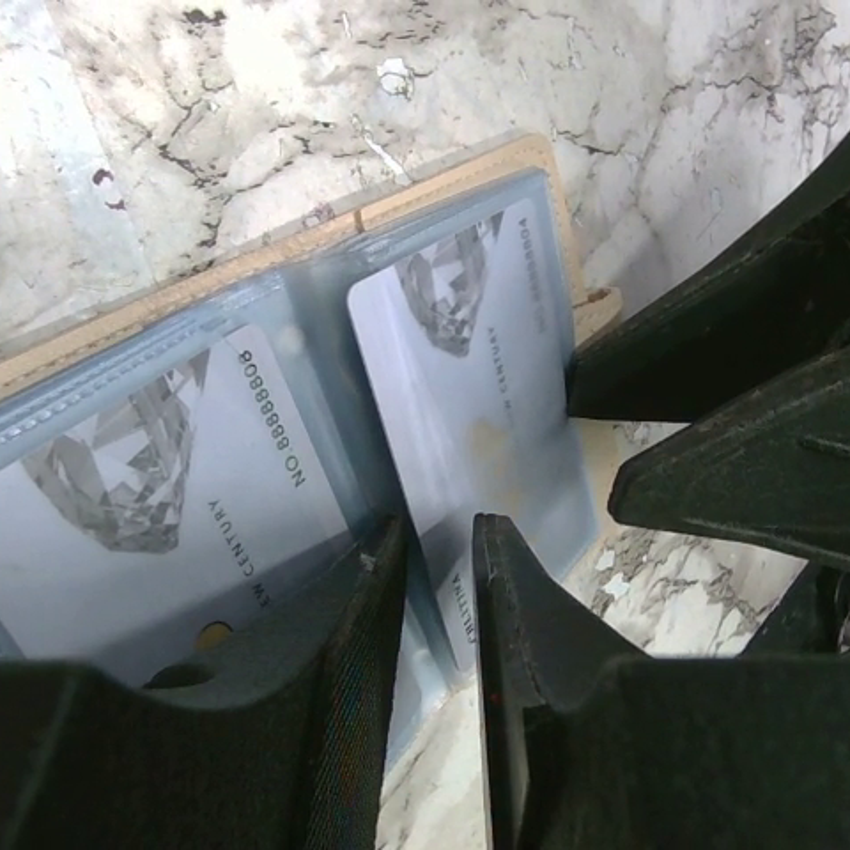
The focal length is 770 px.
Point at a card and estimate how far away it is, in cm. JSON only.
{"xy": [158, 523], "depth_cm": 10.9}
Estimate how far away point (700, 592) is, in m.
0.258
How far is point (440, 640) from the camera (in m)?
0.162
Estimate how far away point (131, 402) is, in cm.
10.5
